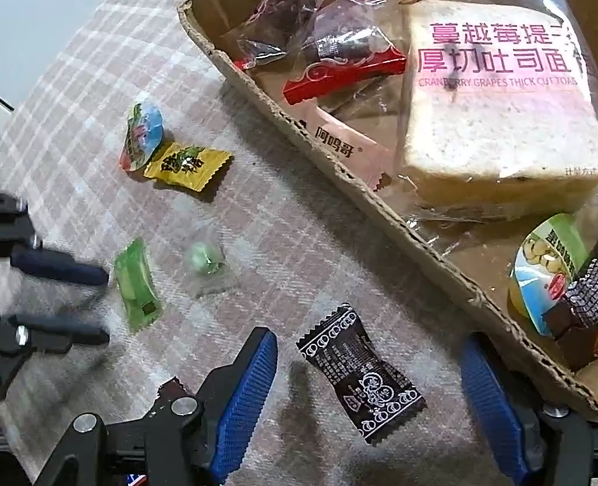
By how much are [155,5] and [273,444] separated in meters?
0.366

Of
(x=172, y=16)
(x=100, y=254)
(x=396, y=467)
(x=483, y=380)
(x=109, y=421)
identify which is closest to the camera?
(x=483, y=380)

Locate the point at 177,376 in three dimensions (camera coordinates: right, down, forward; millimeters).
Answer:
(-61, 64, 161)

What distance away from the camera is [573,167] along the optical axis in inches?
3.65

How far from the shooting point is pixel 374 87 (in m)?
0.165

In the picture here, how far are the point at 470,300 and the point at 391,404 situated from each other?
6.9 cm

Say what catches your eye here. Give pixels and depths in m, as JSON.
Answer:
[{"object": "black candy", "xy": [361, 380], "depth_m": 0.127}]

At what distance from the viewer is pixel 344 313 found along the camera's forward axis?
0.142 metres

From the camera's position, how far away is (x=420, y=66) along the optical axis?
12.2 cm

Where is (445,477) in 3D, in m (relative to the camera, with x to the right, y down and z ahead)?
(0.054, 0.096, 0.113)

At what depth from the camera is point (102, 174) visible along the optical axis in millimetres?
218

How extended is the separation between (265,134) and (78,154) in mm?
164

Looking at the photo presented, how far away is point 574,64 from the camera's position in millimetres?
95

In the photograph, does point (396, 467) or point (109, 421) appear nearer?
point (396, 467)

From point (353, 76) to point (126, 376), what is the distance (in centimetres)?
18.6

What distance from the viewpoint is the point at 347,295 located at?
14.7cm

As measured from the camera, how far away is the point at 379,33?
13.5 cm

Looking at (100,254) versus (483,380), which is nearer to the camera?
(483,380)
